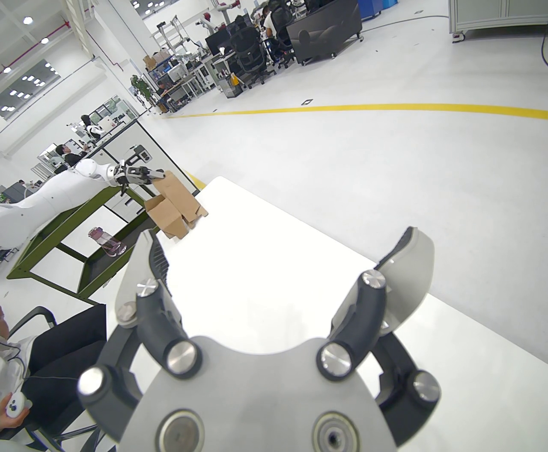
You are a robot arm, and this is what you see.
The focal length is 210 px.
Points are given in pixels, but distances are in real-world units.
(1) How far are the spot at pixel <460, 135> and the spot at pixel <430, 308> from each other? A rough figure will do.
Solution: 1466 millimeters
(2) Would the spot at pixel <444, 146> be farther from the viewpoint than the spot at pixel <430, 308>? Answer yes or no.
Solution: yes
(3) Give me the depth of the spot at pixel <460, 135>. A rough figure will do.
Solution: 1177 millimeters
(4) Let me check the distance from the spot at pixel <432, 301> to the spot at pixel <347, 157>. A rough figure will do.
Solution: 1421 millimeters
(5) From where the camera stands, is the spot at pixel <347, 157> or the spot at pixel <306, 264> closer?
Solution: the spot at pixel <306, 264>
